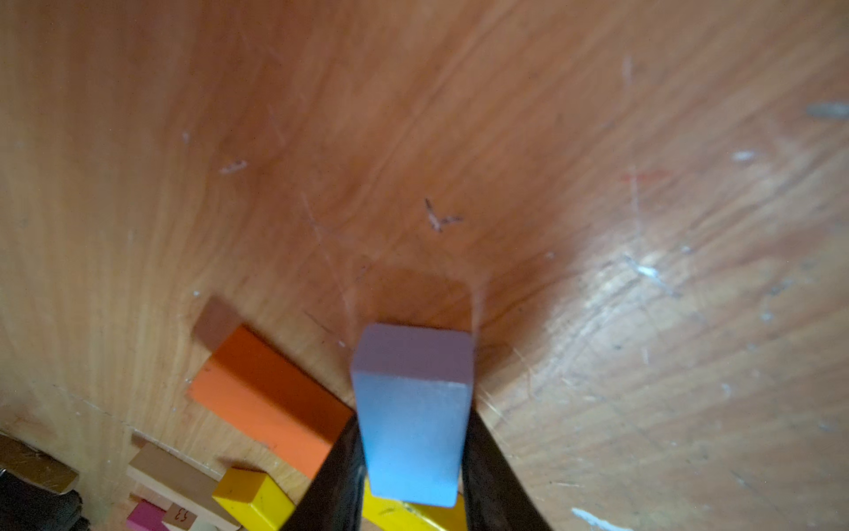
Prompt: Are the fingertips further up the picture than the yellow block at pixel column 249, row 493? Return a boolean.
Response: true

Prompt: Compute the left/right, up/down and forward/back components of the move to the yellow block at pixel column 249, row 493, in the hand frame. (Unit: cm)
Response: left: 9.0 cm, down: 8.9 cm, forward: 2.7 cm

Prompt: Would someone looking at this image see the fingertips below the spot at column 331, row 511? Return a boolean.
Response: false

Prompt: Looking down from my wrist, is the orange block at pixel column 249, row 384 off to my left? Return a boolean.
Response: true

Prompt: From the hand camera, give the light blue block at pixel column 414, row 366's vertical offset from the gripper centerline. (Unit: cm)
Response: up: 3.4 cm

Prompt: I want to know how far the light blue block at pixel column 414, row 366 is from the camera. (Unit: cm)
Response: 7.2 cm

